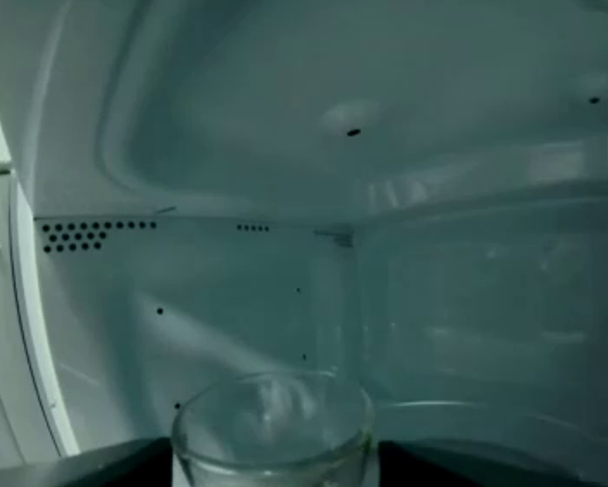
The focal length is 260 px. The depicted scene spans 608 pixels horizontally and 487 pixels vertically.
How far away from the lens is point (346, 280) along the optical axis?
0.269 meters

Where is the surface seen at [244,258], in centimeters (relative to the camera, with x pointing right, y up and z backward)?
(-4.4, -1.0, -19.2)

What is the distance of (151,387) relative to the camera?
0.373 ft

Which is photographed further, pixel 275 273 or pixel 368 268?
pixel 368 268

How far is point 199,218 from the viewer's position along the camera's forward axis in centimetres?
16.3

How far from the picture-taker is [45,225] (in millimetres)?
88

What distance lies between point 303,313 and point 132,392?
6.25 inches

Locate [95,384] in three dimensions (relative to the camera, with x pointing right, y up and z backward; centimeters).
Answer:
(-10.2, -6.3, -9.0)

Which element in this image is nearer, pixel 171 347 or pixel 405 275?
pixel 171 347

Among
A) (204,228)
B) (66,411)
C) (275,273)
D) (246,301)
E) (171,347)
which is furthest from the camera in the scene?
(275,273)

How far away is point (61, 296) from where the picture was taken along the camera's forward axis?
8.8cm

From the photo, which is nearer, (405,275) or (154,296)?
(154,296)

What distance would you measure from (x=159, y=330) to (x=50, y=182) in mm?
92

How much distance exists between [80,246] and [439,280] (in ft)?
0.849

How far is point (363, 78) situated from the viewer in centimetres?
9.9

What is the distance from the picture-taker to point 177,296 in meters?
0.140

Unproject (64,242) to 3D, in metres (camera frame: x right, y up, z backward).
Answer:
(-0.108, 0.007, -0.094)

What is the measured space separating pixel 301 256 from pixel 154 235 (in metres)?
0.136

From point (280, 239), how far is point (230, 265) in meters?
0.057

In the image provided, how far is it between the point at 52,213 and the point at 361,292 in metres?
0.259

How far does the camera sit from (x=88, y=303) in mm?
97

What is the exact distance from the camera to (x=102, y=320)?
10.1cm

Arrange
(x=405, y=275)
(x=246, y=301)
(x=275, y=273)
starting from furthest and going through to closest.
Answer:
(x=405, y=275)
(x=275, y=273)
(x=246, y=301)
